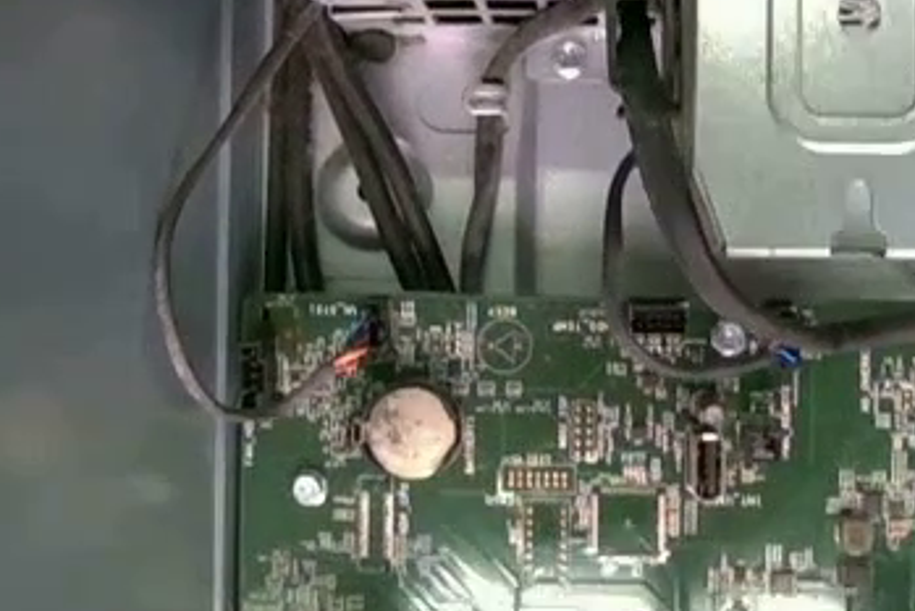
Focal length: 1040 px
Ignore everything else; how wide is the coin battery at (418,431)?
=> 20 millimeters
